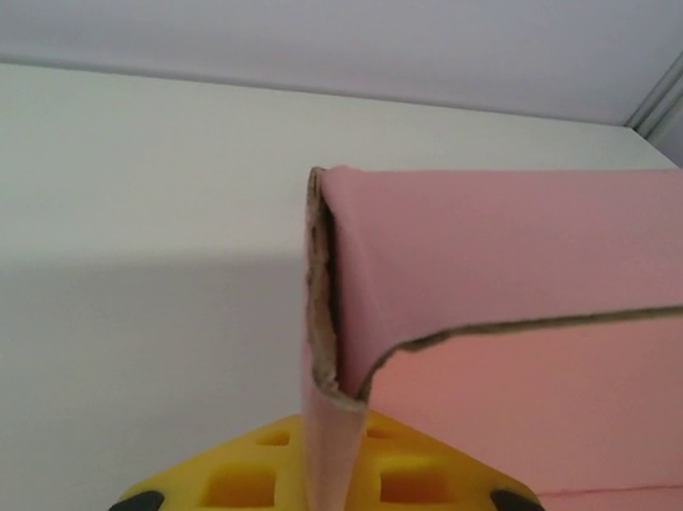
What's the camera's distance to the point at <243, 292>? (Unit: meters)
I'd estimate 0.280 meters.
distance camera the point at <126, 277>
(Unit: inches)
Looks like 10.3 inches.
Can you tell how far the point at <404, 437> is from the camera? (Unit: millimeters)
The camera is 80 millimeters from the point at <404, 437>.
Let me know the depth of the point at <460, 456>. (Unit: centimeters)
Around 7.4 centimeters.
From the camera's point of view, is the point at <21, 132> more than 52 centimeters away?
no
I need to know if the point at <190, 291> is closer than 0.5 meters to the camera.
yes
